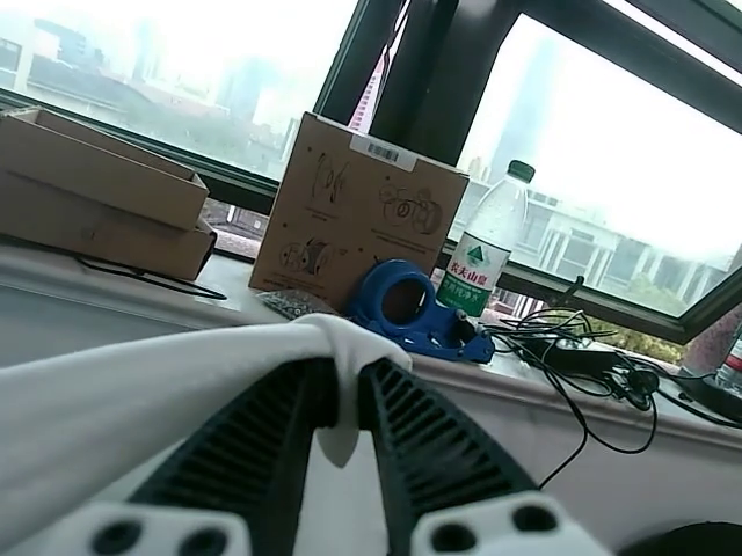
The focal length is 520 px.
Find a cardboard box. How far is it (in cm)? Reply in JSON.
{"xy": [361, 214], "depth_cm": 51.4}
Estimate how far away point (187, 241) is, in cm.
43.6
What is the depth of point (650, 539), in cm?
73.1
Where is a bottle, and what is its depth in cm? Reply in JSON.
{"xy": [486, 255], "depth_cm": 59.8}
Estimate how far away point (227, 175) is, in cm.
85.7
